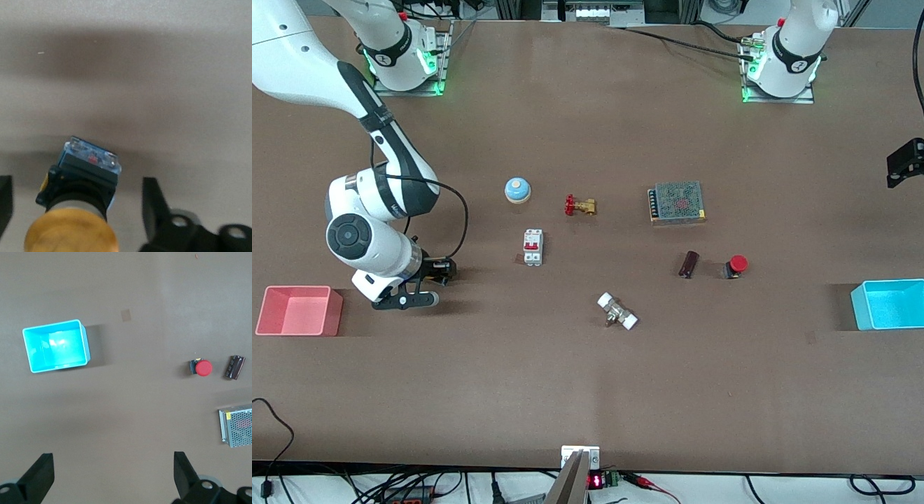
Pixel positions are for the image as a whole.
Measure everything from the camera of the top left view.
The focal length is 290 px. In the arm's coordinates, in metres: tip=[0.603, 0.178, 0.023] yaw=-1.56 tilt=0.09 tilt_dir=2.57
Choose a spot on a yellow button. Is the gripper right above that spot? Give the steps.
Yellow button: pixel (74, 219)
Where the gripper would land: (84, 167)
Error right in the picture ≈ 0.003 m
Error up in the picture ≈ 0.018 m, ignoring height (the point only appears below the landing spot because of the viewpoint)
Picture right, in the arm's axes = (cos(yaw), sin(yaw)) = (cos(-1.56), sin(-1.56)) = (0.011, -1.000)
Picture up, in the arm's axes = (-sin(yaw), cos(yaw)) = (1.000, 0.011)
Move = error right · picture right + error up · picture up = 0.003 · (0.011, -1.000) + 0.018 · (1.000, 0.011) = (0.018, -0.003) m
Goal = tip + move = (0.603, 0.178) + (0.018, -0.003) = (0.621, 0.175) m
Length of the move = √(0.018² + (-0.003)²) = 0.018 m
Lined up (within 0.02 m)? 0.018 < 0.02, so yes
